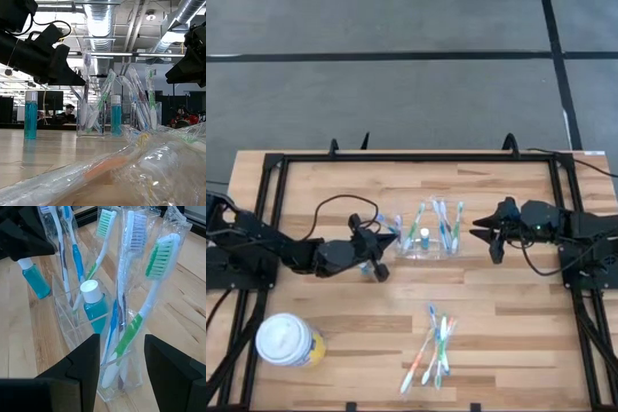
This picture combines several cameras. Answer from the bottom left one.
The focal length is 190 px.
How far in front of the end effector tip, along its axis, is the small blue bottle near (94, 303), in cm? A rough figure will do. 13 centimetres
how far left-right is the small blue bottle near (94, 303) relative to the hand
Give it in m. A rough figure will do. Left by 0.02 metres
